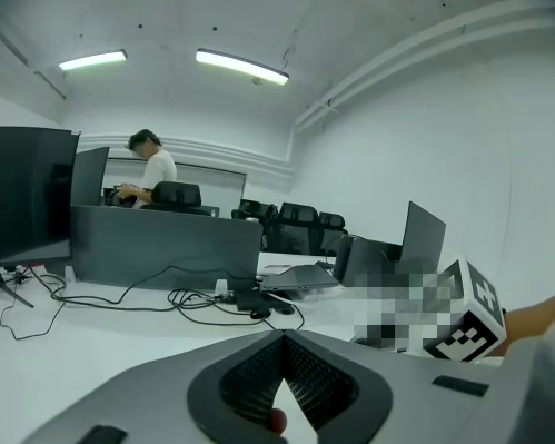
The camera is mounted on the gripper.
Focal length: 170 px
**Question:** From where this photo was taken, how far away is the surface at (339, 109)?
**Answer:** 2.55 m

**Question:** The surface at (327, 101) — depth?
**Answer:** 2.35 m

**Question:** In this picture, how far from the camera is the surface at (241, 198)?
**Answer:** 3.68 m

